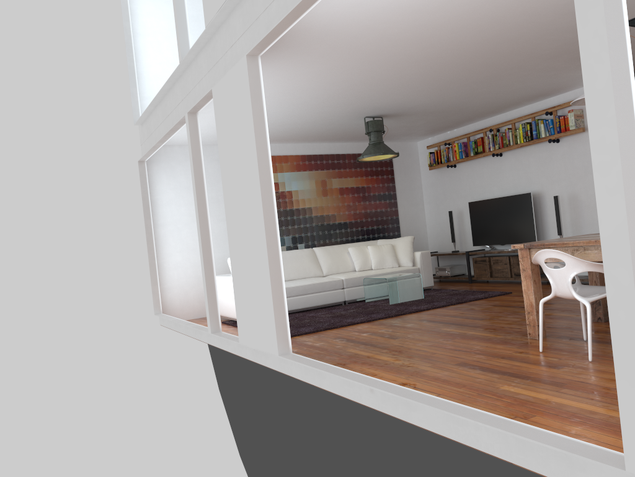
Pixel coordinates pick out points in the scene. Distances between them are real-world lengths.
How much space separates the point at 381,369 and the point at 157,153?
5272 mm

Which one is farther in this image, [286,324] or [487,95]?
[487,95]

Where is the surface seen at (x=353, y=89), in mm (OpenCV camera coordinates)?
(384, -1606, 5922)

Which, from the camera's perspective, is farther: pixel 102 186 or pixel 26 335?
pixel 102 186

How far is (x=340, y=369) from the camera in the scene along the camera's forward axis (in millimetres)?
3200

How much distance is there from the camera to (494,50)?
5117 millimetres

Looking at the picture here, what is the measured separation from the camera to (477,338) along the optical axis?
4.45 meters

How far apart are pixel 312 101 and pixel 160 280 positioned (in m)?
3.36

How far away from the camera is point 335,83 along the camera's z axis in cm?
563

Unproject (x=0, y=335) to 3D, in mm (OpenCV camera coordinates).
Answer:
(-4152, 1270, 7198)

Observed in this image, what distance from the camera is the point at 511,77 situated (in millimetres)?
6176

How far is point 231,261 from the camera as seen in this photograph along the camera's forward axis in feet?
14.7

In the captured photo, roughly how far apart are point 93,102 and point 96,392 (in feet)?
14.4

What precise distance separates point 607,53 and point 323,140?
7.39 metres

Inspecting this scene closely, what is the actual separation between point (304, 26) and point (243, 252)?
1.74 metres

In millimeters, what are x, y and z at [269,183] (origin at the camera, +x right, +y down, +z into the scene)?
(-335, -383, 3833)

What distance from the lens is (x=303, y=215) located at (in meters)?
8.80

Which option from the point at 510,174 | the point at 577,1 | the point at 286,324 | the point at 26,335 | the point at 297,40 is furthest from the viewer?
the point at 510,174

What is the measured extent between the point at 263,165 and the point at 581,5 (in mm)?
2512

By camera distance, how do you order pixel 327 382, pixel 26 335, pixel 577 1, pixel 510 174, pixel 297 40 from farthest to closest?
pixel 510 174, pixel 26 335, pixel 297 40, pixel 327 382, pixel 577 1

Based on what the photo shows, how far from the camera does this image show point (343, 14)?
391 centimetres

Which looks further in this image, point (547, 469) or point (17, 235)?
point (17, 235)

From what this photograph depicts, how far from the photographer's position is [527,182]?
792cm
